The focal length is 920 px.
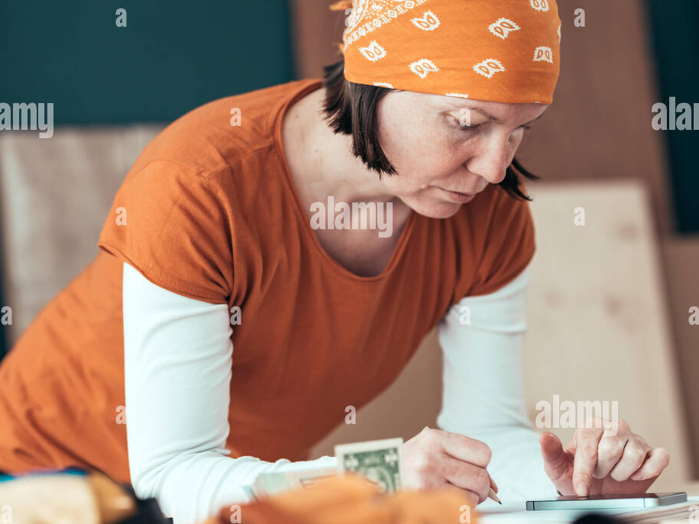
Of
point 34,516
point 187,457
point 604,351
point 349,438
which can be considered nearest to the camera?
point 34,516

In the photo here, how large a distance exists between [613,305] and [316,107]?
82.0 inches

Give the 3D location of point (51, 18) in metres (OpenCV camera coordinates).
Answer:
(-1.03, -0.84, 3.17)

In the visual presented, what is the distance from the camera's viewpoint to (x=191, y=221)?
3.82ft

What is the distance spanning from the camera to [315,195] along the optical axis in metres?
1.36

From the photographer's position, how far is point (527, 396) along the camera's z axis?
119 inches

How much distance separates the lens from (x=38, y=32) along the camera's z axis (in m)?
3.15

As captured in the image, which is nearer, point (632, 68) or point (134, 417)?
point (134, 417)

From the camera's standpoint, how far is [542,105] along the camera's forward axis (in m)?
1.24

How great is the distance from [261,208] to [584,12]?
2605mm

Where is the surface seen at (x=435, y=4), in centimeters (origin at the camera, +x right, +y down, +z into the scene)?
(11, -33, 119)

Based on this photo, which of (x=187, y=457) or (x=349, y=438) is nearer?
(x=187, y=457)

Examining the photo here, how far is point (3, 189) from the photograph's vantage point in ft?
9.70

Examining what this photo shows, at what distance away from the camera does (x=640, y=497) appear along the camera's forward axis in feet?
3.35

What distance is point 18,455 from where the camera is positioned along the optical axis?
1448mm

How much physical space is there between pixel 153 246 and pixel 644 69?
2.87 metres

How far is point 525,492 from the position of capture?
1265 mm

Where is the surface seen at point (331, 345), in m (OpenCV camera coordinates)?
(-0.03, 0.13, 1.40)

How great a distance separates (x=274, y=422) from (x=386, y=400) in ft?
2.15

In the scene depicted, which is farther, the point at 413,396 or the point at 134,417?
the point at 413,396

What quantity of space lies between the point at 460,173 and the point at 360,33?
237 millimetres

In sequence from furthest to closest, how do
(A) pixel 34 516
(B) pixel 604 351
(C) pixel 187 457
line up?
(B) pixel 604 351 > (C) pixel 187 457 > (A) pixel 34 516

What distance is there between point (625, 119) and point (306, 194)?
8.08ft
